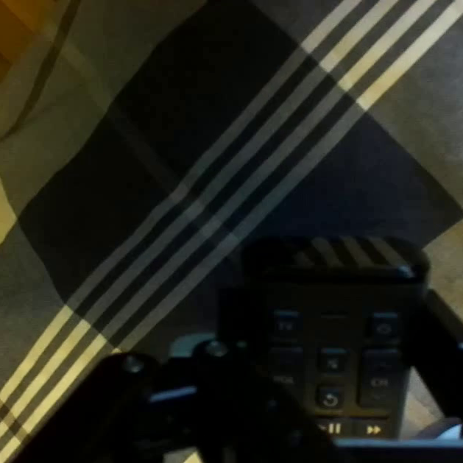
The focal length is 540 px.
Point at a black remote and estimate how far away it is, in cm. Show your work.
Position in the image: (333, 341)
Opposite edges: (221, 309), (402, 345)
Apparent size = sqrt((402 - 221)**2 + (345 - 309)**2) = 185 px
Actual size ~ 5.0 cm
Distance = focal length * actual size / apparent size = 540 * 5.0 / 185 = 14.6 cm
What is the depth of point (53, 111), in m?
0.30
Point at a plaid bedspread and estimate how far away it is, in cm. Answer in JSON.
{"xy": [103, 221], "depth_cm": 25.9}
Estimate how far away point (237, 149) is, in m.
0.23
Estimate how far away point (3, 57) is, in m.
0.91
